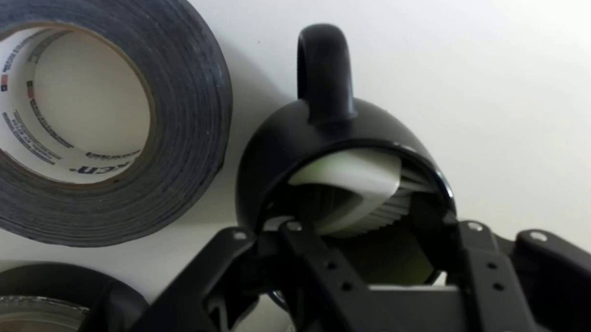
**depth of the brush at <370, 170>**
Depth: 0.151 m.

**At what distance from the camera does the surface at <155, 166> appear?**
I'd estimate 0.187 m.

**Looking at this photo, what's the depth of the surface at <467, 214>?**
It's 0.283 m away.

**Who is nearer to the camera, the surface at <50, 260> or the surface at <339, 52>?**
Should be the surface at <339, 52>.

**Is it the surface at <222, 137> or the surface at <510, 302> that's farther from the camera?**
I think the surface at <222, 137>.

**Is the surface at <536, 92> in excess of 0.11 m from the lens?**
Yep.

